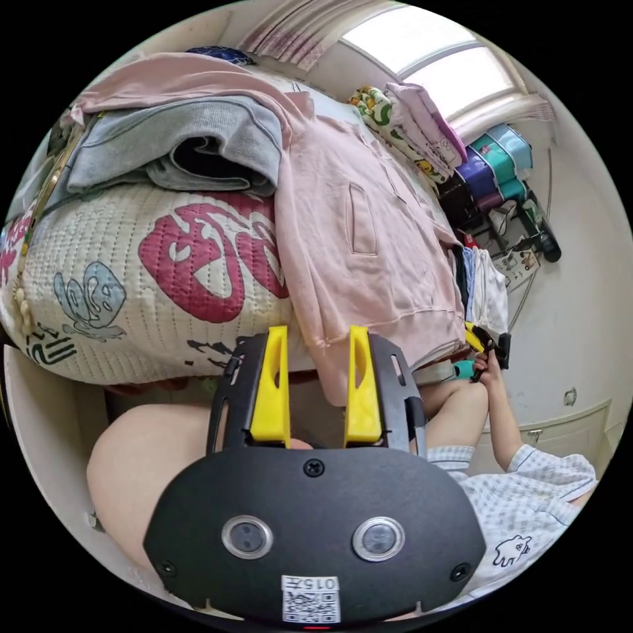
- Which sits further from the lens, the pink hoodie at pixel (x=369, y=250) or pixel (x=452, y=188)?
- Pixel (x=452, y=188)
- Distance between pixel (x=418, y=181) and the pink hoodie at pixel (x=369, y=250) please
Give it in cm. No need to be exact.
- 172cm
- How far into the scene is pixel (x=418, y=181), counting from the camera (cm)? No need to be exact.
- 127cm
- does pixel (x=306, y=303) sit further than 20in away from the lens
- No
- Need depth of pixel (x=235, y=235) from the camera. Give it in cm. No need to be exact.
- 22cm
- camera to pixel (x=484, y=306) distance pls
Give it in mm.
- 767mm
